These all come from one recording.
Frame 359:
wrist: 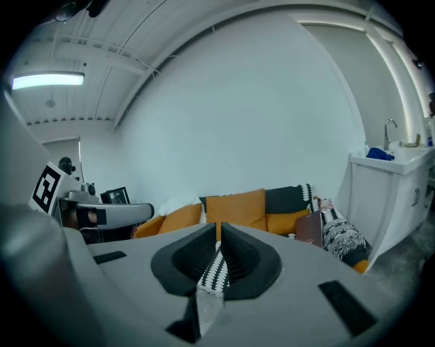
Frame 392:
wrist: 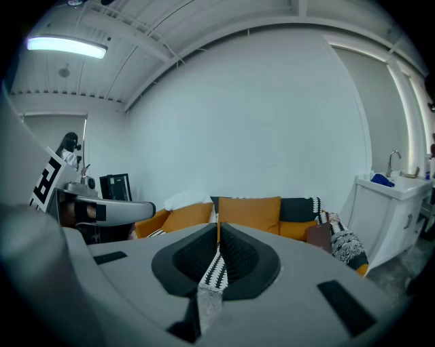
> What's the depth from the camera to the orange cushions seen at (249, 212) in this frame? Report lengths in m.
About 0.741 m.
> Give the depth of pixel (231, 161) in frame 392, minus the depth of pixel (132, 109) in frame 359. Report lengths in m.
-0.637 m.
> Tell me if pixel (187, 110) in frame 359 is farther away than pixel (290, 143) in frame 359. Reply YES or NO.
YES.
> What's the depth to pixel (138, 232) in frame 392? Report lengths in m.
About 0.759 m.
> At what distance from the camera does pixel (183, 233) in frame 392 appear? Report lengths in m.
About 0.079 m.
